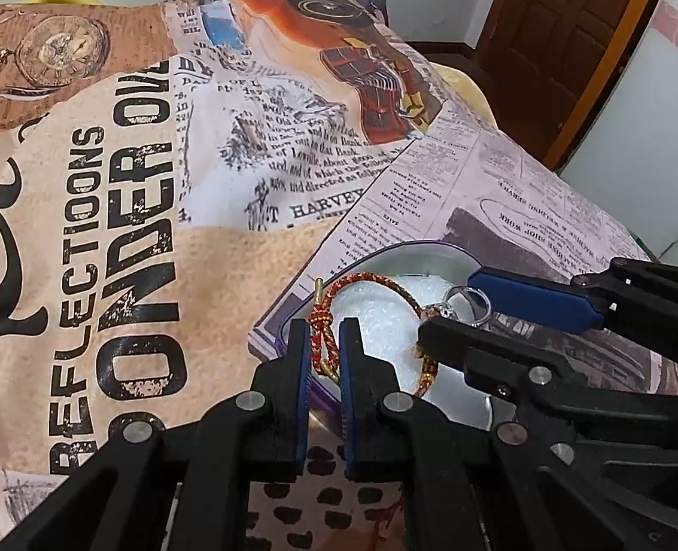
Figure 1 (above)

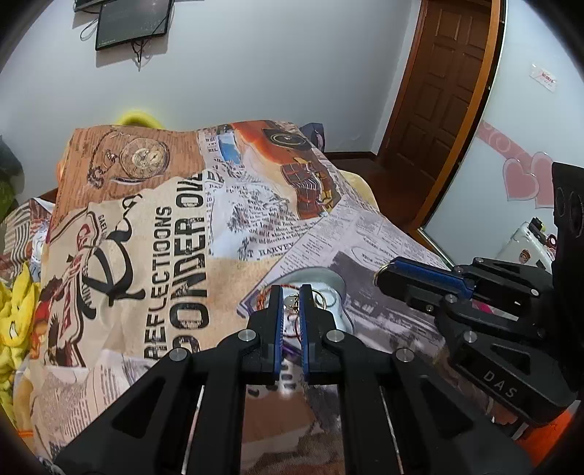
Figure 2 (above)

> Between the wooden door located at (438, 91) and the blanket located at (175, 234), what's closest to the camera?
the blanket
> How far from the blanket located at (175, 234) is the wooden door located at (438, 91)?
2.038 metres
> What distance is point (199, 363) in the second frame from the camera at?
0.066 metres
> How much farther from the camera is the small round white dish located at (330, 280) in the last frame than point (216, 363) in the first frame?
0.073 metres
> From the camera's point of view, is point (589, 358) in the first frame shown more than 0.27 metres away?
nope
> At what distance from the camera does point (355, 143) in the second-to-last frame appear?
0.268 metres
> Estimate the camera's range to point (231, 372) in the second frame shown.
0.060 metres
